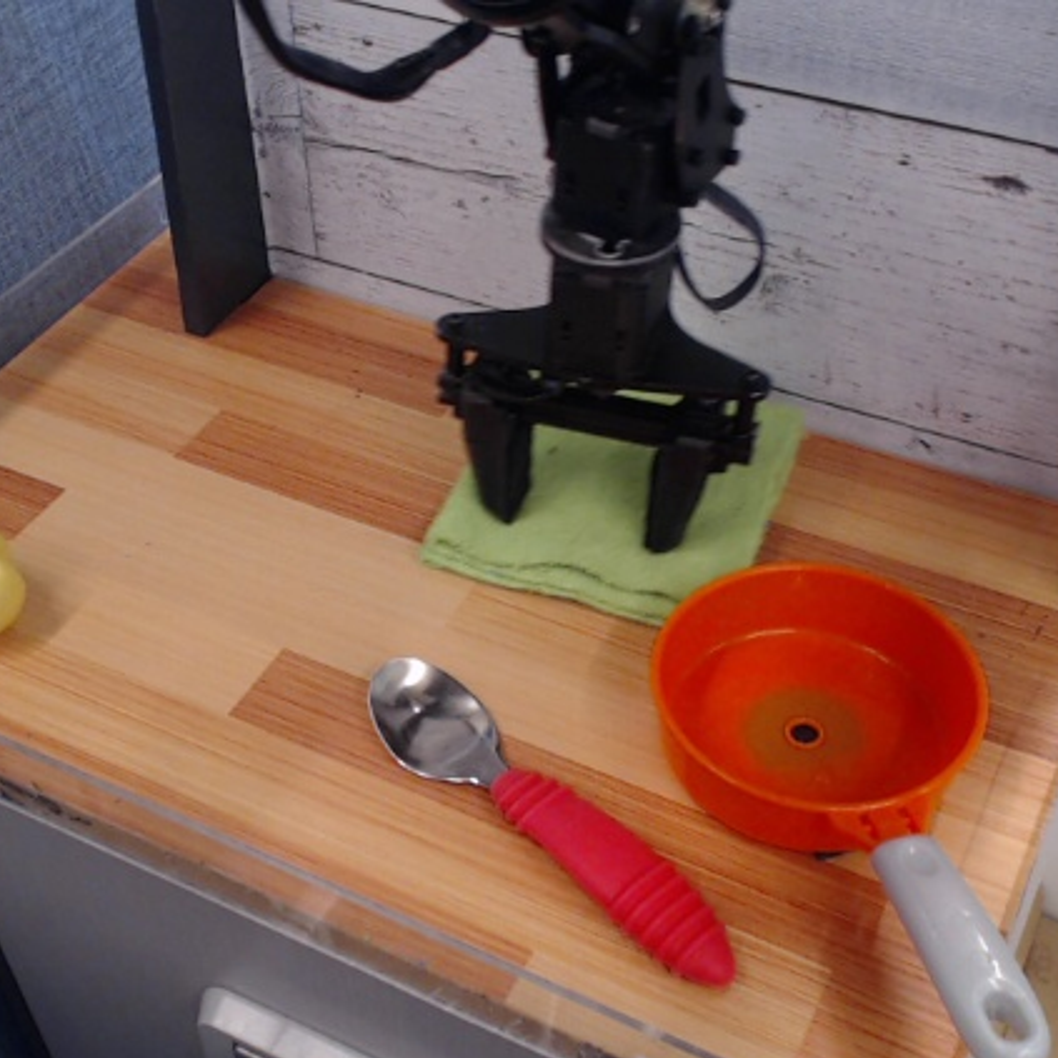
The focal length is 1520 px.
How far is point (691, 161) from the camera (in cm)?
40.1
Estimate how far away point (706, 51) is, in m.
0.380
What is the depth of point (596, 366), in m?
0.449
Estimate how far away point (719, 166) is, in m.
0.422
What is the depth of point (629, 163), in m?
0.399
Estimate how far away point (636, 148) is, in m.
0.395
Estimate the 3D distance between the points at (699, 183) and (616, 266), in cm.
3.1
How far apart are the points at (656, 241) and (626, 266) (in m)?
0.013
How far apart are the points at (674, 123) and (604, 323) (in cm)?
6.7
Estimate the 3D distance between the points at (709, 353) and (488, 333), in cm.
6.7
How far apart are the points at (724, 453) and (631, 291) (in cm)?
6.5
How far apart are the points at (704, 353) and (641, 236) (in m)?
0.057
